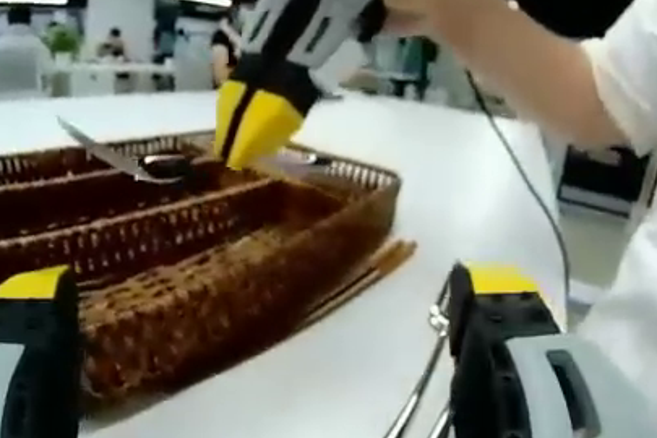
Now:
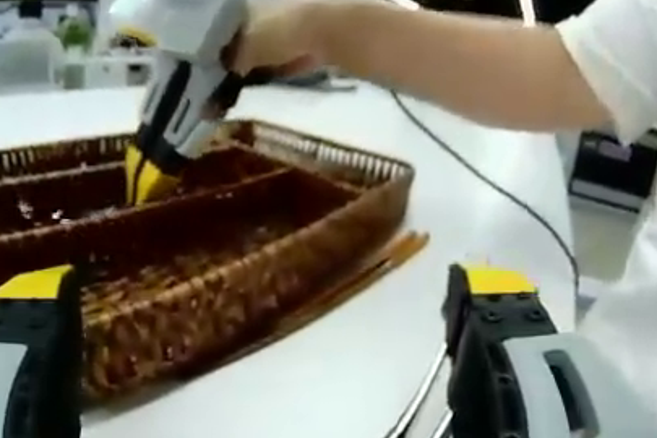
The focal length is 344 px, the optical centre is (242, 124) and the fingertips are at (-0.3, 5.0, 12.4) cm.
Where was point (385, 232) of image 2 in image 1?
[372, 242]
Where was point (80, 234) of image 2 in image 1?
[65, 243]
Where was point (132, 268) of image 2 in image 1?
[117, 278]
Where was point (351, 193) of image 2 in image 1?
[338, 203]
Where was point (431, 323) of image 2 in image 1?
[419, 334]
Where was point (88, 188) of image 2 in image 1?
[74, 197]
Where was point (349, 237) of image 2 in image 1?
[336, 246]
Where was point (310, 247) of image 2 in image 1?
[297, 256]
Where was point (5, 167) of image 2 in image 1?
out of view
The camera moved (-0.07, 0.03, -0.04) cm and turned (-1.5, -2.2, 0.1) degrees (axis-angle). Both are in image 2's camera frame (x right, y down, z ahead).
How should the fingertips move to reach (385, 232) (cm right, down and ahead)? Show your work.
Match in image 1: (372, 242)
Lens distortion: too large to triangulate
Estimated depth ≈ 26.0 cm
Right of the camera ≈ 11.9 cm
Down from the camera ≈ 9.0 cm
Offset = (right, down, depth) - fingertips = (11.9, 9.0, 26.0) - (-0.3, 5.0, 12.4) = (12.2, 4.0, 13.6) cm
Is that point where the fingertips would close? no
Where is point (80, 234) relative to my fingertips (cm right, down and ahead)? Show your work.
Match in image 1: (65, 243)
Lens distortion: too large to triangulate
Estimated depth ≈ 17.4 cm
Right of the camera ≈ -9.3 cm
Down from the camera ≈ 6.3 cm
Offset = (right, down, depth) - fingertips = (-9.3, 6.3, 17.4) - (-0.3, 5.0, 12.4) = (-9.0, 1.3, 5.0) cm
Is that point where the fingertips would close? no
